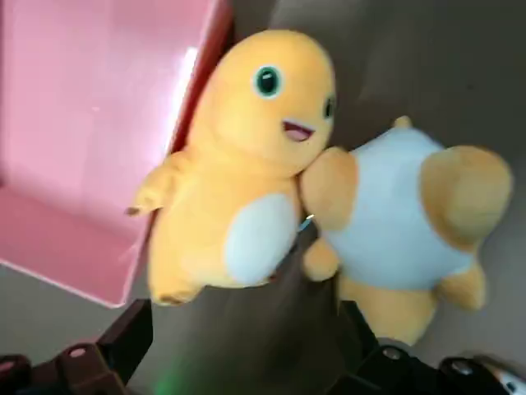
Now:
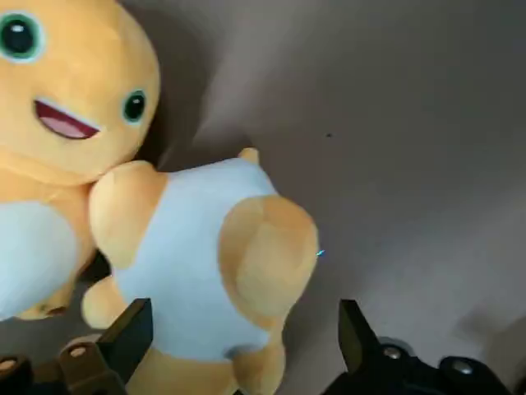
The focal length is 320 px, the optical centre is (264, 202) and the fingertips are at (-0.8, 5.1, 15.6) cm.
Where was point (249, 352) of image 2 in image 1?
[455, 275]
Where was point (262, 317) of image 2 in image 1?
[465, 245]
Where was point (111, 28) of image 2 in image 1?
[317, 56]
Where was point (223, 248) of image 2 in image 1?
[426, 196]
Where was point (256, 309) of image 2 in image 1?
[460, 240]
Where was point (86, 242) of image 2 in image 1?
[300, 216]
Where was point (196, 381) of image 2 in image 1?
[410, 306]
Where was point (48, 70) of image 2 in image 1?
[288, 98]
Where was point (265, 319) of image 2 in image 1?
[467, 247]
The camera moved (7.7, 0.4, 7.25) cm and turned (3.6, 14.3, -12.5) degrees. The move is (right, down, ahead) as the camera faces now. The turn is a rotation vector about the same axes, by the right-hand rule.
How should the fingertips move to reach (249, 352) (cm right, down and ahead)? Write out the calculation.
Same point in image 1: (455, 275)
Lens distortion: small
With the camera's turn undone = (455, 275) rotated by (-3.6, -14.3, 12.5) degrees = (342, 316)
Disparity in x = 342 − 249 = 93 px
Pixels from centre = 342 − 264 = 78 px
Depth = (focal length × move right − pixels from centre × move ahead) ÷ disparity = (320 × 7.7 − 78 × 7.25) ÷ 93 = (2464 − 565.5) ÷ 93 = 1898.5 ÷ 93 = 20.4 cm
Right of the camera = (x − centre x) × depth ÷ focal length = (249 − 264) × 20.4 ÷ 320 = -1.0 cm
Down from the camera = (y − centre y) × depth ÷ focal length = (352 − 202) × 20.4 ÷ 320 = 9.6 cm
Offset = (right, down, depth) − fingertips = (-1.0, 9.6, 20.4) − (-0.8, 5.1, 15.6) = (-0.2, 4.5, 4.8) cm
Between the fingers? no
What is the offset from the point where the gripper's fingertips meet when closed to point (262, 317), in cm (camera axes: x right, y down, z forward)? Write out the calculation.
Same point in image 1: (465, 245)
Lens distortion: small
With the camera's turn undone = (465, 245) rotated by (-3.6, -14.3, 12.5) degrees = (355, 290)
Disparity in x = 355 − 262 = 93 px
Pixels from centre = 355 − 264 = 91 px
Depth = (focal length × move right − pixels from centre × move ahead) ÷ disparity = (320 × 7.7 − 91 × 7.25) ÷ 93 = (2464 − 659.75) ÷ 93 = 1804.25 ÷ 93 = 19.4 cm
Right of the camera = (x − centre x) × depth ÷ focal length = (262 − 264) × 19.4 ÷ 320 = -0.1 cm
Down from the camera = (y − centre y) × depth ÷ focal length = (317 − 202) × 19.4 ÷ 320 = 7.0 cm
Offset = (right, down, depth) − fingertips = (-0.1, 7.0, 19.4) − (-0.8, 5.1, 15.6) = (0.7, 1.9, 3.8) cm
Between the fingers? no
